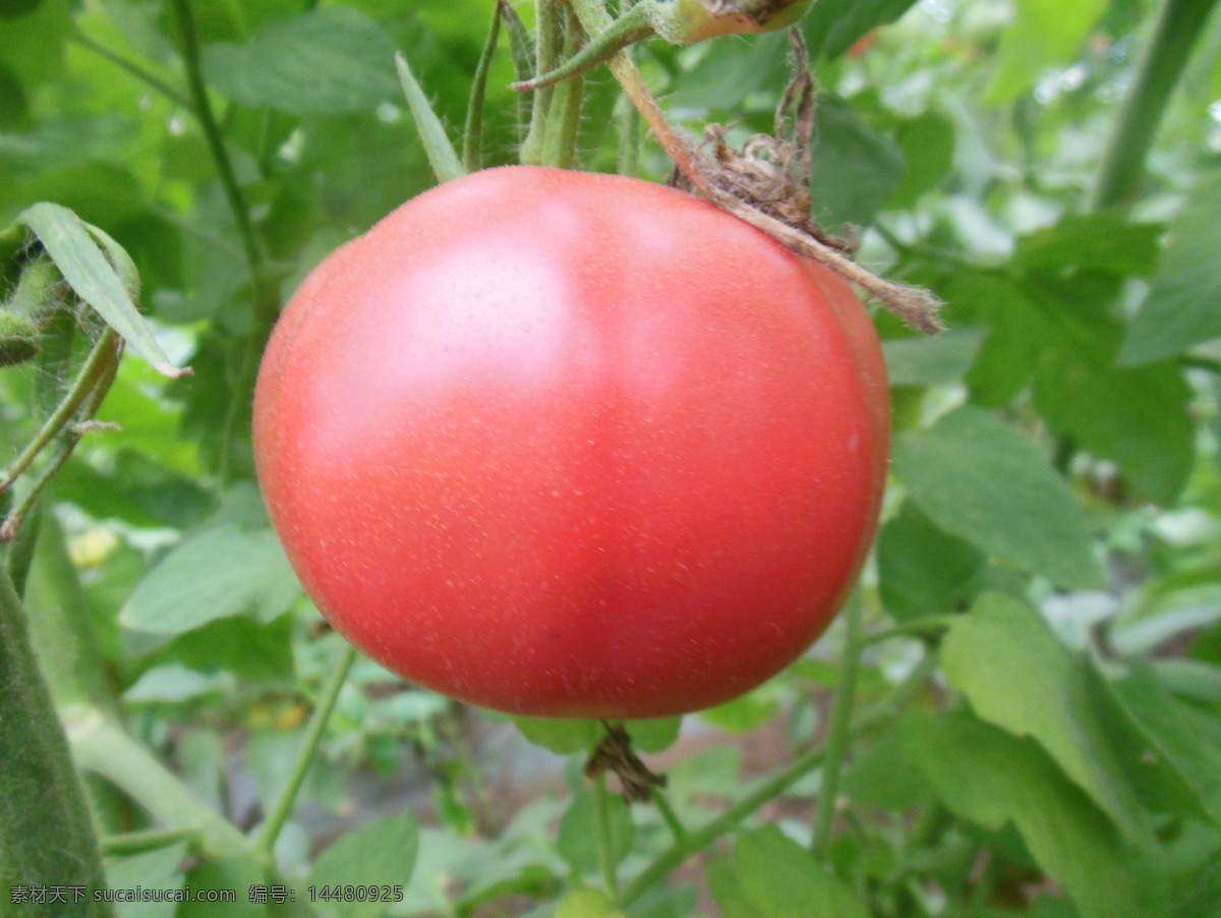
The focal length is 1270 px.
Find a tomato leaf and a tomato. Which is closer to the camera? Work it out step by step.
Tomato leaf: at (1044, 701), depth ≈ 22.5 cm
Tomato: at (572, 445), depth ≈ 16.6 cm
Compare the depths: 16.6 < 22.5
Closer to the camera: tomato
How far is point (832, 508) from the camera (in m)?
0.175
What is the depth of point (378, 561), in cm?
17.2
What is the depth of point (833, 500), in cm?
17.5
